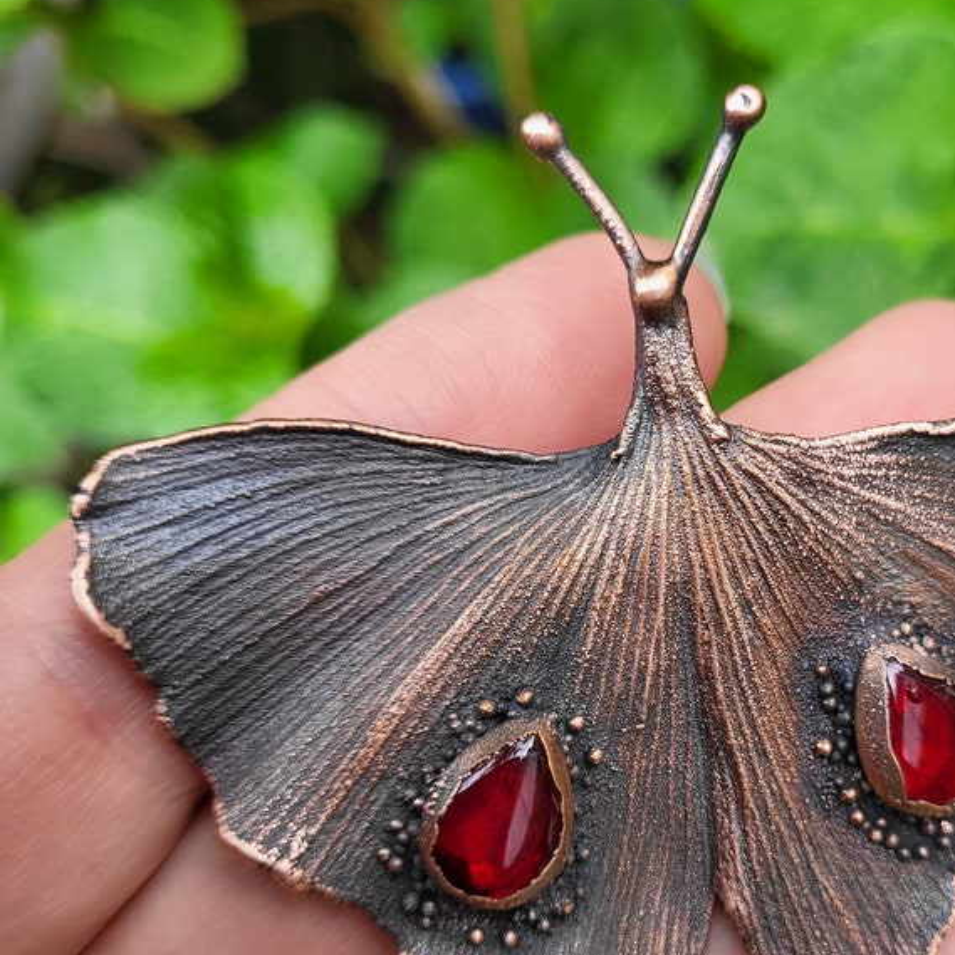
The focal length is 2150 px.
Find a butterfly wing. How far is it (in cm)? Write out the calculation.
Pixel: (413, 670)
Opposite edges: (126, 448), (705, 917)
Span in pixels = sqrt((705 - 126)^2 + (917 - 448)^2) = 745 px
True span: about 5.6 cm
Distance from the camera = focal length * true span / span in pixels = 2150 * 5.6 / 745 = 16.2 cm
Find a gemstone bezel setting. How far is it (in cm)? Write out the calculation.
Pixel: (459, 782)
Opposite edges: (469, 905), (531, 717)
Span in pixels = sqrt((531 - 469)^2 + (905 - 717)^2) = 198 px
True span: about 1.5 cm
Distance from the camera = focal length * true span / span in pixels = 2150 * 1.5 / 198 = 16.3 cm
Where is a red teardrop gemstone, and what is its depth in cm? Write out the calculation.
Pixel: (500, 824)
Opposite edges: (467, 895), (539, 741)
Span in pixels = sqrt((539 - 467)^2 + (895 - 741)^2) = 170 px
True span: about 1.3 cm
Distance from the camera = focal length * true span / span in pixels = 2150 * 1.3 / 170 = 16.4 cm
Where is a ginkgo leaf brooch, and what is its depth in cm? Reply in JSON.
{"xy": [628, 667], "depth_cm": 16.4}
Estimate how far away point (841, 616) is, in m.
0.17
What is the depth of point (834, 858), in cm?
16.7
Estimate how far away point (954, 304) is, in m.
0.18
